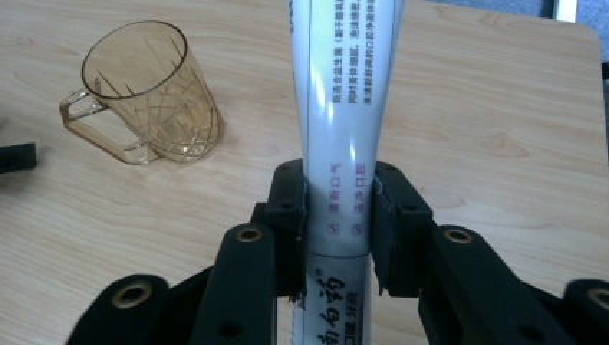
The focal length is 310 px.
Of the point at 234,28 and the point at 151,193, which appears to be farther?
the point at 234,28

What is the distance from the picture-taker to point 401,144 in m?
0.289

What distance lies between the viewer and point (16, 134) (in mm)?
333

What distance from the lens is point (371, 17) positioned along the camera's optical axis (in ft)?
0.254

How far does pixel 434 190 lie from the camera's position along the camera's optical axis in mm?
265

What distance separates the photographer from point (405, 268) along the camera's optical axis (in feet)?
0.254

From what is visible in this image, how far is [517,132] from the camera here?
0.933ft

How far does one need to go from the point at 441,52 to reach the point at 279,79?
178mm

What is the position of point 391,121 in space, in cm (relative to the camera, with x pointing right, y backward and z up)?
(8.4, -30.1, 4.9)

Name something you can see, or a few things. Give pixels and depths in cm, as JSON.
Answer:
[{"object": "tube", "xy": [345, 79], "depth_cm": 8.1}, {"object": "cup", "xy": [154, 94], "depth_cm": 21.2}]

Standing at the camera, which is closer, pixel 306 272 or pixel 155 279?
pixel 155 279

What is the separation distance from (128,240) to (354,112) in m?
0.255

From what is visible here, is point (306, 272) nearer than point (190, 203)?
Yes

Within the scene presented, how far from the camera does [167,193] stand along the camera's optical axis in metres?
0.283

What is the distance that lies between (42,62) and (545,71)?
573 mm

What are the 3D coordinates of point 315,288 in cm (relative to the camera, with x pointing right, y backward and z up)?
(0.3, -9.2, -3.4)

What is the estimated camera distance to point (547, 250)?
23.4 centimetres
